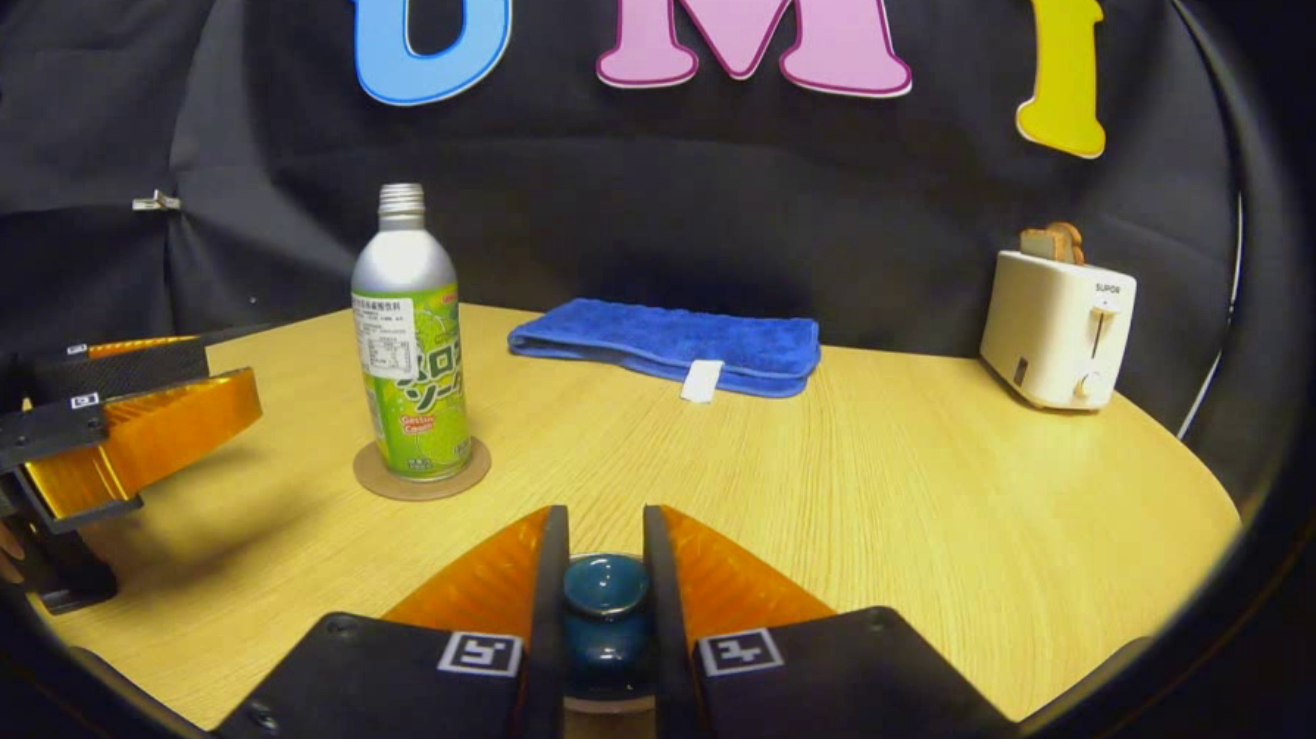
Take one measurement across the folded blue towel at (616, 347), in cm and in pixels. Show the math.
Physical size ≈ 38.3 cm
Opposite edges: (509, 337), (817, 366)
Size in pixels = sqrt((817 - 509)^2 + (366 - 337)^2) = 309 px
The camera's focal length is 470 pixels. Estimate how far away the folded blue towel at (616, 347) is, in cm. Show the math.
Distance = focal length * physical size / size in pixels = 470 * 38.3 / 309 = 58.3 cm
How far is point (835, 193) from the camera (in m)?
0.53
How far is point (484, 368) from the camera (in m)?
0.53
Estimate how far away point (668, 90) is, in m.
0.54
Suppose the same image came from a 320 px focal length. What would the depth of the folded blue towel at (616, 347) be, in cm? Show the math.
Distance = focal length * physical size / size in pixels = 320 * 38.3 / 309 = 39.7 cm
